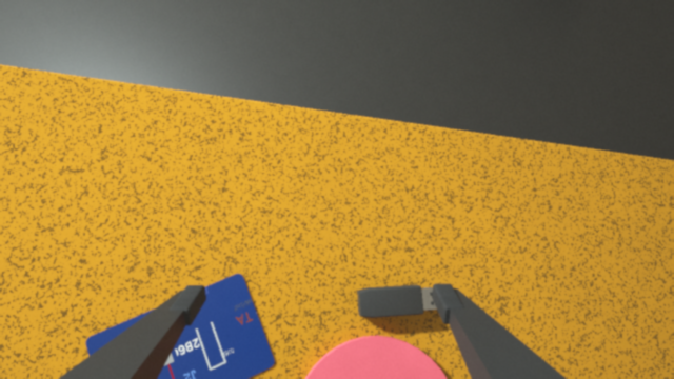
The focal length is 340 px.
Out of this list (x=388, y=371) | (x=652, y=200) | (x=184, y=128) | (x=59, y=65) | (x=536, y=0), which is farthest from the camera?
(x=536, y=0)

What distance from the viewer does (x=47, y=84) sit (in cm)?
20.9

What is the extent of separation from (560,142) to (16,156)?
51.35 inches

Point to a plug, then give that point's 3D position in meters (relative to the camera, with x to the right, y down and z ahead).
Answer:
(394,301), at (0.032, 0.063, 0.192)

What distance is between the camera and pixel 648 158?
0.785ft

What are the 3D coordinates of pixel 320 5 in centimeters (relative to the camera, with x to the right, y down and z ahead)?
(-5.4, -61.0, 114.0)

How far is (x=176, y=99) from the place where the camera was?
215 mm

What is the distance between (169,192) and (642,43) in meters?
1.673

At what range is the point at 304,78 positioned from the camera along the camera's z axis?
1.078 meters

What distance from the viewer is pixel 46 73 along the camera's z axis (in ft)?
0.690

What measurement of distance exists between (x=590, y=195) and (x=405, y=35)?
1.057 meters

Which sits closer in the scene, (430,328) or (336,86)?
(430,328)

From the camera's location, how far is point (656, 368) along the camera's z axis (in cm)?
20.8

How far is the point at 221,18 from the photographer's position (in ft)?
3.588

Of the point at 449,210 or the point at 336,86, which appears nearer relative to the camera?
the point at 449,210

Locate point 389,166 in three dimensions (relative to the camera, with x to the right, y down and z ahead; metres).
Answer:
(0.033, -0.014, 0.219)

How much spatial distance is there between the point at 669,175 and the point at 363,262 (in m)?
0.223

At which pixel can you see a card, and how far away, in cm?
(212, 337), 18.7 cm

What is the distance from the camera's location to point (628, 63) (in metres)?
1.213
